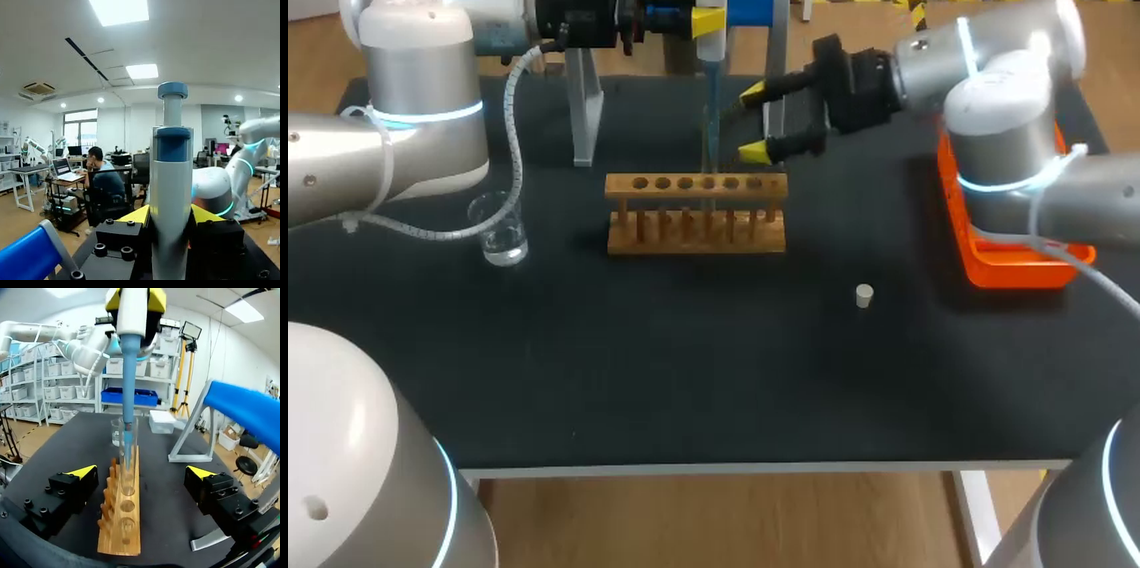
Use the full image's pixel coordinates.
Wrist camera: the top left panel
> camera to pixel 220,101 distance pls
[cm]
474.0 centimeters
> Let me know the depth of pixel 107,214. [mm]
1394 millimeters
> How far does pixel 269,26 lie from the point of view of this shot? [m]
1.122 meters
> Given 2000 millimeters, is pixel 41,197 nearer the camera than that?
no
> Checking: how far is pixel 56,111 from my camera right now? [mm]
5691 millimeters
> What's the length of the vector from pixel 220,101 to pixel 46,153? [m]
5.062 meters
